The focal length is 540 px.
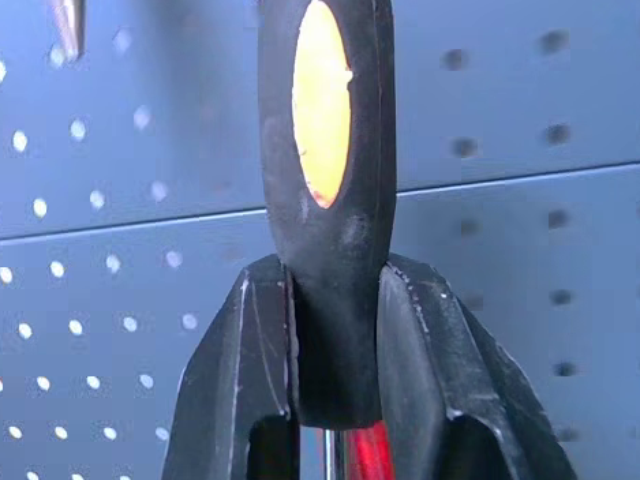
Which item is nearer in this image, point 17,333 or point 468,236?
point 468,236

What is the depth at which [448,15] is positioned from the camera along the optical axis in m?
0.153

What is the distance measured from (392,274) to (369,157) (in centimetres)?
1.9

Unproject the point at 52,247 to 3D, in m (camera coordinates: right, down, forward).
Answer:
(-0.099, 0.003, 0.194)

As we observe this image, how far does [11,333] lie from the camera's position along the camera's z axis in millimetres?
207

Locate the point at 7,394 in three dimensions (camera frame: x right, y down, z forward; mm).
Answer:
(-130, 65, 216)

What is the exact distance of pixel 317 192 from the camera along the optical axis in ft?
0.280

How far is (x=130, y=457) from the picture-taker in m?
0.215

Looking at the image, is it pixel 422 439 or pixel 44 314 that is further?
pixel 44 314

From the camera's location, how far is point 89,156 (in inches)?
7.10

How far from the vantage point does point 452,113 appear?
0.163m

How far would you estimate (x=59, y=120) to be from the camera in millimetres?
178

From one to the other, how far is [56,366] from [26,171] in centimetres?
7.8

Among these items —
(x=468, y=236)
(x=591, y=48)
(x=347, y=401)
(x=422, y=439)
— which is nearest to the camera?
(x=422, y=439)

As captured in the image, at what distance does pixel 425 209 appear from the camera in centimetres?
17.4

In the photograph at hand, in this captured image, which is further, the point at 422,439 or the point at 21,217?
the point at 21,217

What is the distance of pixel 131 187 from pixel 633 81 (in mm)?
157

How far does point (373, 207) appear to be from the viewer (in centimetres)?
8.6

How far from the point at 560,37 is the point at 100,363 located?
0.192m

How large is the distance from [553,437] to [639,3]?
0.432ft

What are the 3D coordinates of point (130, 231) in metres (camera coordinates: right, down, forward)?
(-0.067, -0.003, 0.187)

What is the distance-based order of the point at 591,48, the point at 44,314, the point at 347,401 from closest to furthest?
1. the point at 347,401
2. the point at 591,48
3. the point at 44,314

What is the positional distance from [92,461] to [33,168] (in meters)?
0.123
